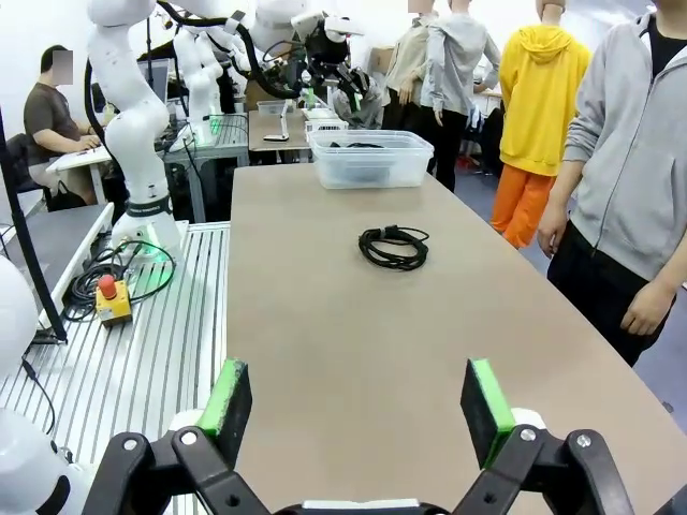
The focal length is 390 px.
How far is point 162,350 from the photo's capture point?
0.699 metres

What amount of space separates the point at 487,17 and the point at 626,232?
3615 millimetres

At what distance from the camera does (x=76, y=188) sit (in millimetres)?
1807

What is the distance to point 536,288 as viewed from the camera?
2.211 feet

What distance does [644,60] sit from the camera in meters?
0.568

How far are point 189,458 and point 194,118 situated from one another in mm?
2085

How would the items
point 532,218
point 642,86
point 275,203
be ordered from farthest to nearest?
point 532,218, point 275,203, point 642,86

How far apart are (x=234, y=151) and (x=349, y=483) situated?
187.7 centimetres

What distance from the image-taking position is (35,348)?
2.135 feet

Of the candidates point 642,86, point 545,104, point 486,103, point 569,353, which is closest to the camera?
point 569,353

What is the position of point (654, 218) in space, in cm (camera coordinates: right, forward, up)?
(66.8, 65.3, 10.3)

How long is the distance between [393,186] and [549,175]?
110.4cm

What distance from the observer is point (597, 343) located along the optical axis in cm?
54.4

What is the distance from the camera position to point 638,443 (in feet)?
1.235

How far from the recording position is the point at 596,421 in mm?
417

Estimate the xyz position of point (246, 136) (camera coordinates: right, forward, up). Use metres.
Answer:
(-0.570, 2.112, 0.742)

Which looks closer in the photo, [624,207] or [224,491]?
[224,491]

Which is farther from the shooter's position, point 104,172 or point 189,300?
point 104,172

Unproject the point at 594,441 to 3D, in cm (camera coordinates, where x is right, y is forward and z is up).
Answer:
(7.7, 9.4, -5.4)

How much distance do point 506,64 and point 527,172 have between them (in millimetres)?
571

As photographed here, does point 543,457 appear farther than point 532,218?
No

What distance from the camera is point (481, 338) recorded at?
558 mm

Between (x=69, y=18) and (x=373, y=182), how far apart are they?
3803 millimetres
